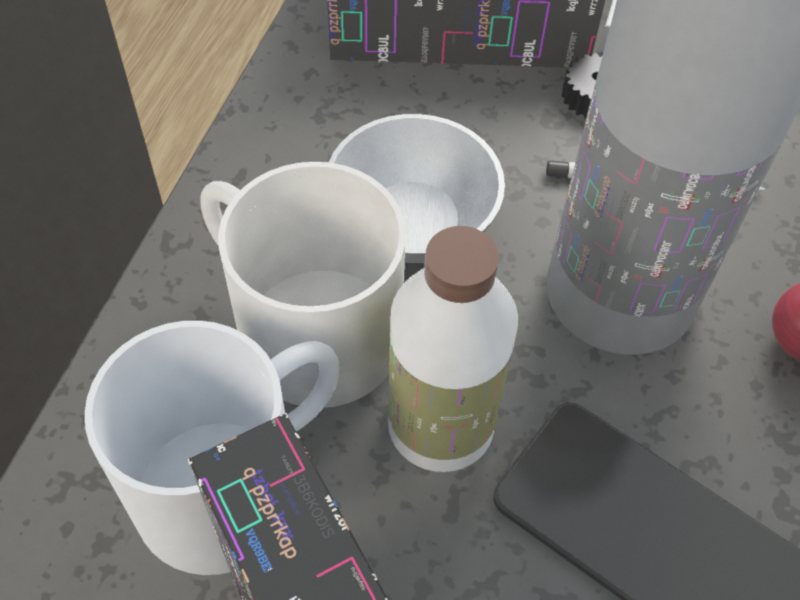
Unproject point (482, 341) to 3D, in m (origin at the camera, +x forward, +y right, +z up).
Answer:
(0.427, 0.035, -0.018)

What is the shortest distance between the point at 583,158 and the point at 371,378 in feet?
0.524

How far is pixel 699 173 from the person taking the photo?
1.417ft

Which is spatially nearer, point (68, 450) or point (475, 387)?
point (475, 387)

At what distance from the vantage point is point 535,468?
1.690 ft

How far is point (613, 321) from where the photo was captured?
21.21 inches

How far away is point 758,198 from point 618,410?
182 mm

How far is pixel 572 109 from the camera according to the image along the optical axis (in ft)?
2.176

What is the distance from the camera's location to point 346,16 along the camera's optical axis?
2.138 feet

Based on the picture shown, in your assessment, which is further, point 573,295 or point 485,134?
point 485,134

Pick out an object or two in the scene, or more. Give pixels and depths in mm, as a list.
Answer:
- mug (313,262): 577 mm
- bowl (428,174): 621 mm

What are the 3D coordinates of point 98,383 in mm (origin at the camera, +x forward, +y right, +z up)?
(431, -130, -36)

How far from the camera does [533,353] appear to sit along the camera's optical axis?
1.843 feet

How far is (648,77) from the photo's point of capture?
405 mm

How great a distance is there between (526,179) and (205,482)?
1.201 ft

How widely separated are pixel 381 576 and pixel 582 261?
0.189 meters

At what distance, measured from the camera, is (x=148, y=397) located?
480 mm

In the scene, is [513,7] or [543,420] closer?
[543,420]
